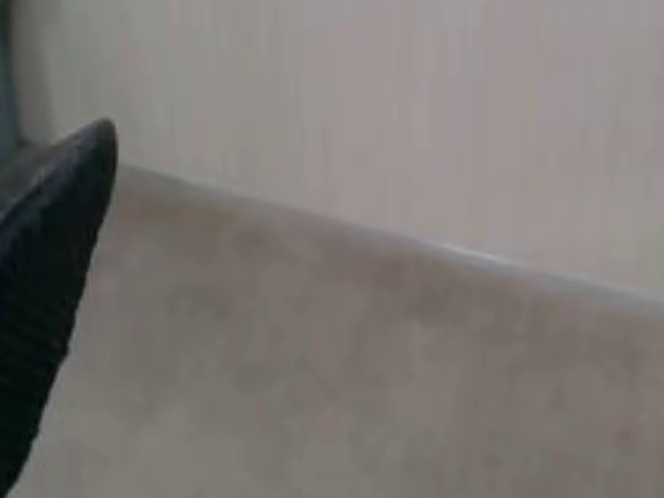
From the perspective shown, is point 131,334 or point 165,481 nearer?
point 165,481

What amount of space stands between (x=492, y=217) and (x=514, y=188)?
0.138 feet

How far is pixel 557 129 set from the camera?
0.80m

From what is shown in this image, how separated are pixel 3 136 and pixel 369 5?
59.1cm

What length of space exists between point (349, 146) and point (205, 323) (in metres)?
0.23

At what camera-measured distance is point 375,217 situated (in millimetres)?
944

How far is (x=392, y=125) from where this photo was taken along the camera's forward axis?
0.88m

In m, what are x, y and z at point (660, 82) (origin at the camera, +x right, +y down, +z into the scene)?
(0.330, -0.125, 0.729)

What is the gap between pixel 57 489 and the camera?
67.9 cm

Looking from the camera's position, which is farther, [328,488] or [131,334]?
[131,334]

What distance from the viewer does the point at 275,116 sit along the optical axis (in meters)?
0.94

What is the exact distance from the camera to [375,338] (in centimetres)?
80.8

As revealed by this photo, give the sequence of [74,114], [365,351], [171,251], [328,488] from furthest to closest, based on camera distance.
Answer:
[74,114] → [171,251] → [365,351] → [328,488]

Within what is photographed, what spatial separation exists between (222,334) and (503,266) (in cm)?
33.3

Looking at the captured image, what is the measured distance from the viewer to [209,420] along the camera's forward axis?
2.408ft

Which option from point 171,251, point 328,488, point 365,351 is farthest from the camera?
point 171,251

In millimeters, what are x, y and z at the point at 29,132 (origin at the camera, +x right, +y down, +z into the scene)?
(-455, -133, 1144)

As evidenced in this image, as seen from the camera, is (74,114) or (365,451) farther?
(74,114)

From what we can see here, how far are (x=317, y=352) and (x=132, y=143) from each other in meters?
0.42

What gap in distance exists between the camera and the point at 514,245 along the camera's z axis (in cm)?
87.7

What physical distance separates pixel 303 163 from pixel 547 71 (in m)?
0.33

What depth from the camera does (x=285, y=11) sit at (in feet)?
2.86

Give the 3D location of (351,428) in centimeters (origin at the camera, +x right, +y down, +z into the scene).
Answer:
(1.8, 12.4, 72.0)
